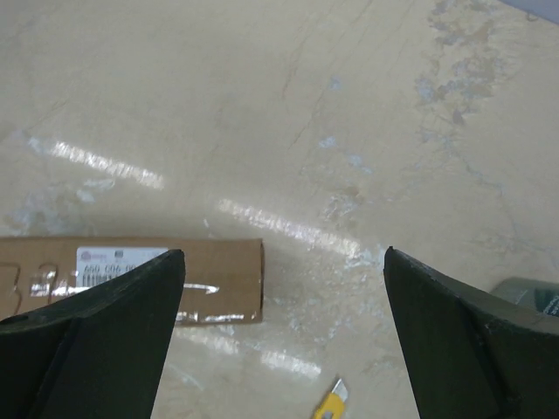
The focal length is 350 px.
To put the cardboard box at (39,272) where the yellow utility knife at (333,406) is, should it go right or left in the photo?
Right
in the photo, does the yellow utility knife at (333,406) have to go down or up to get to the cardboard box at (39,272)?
Up
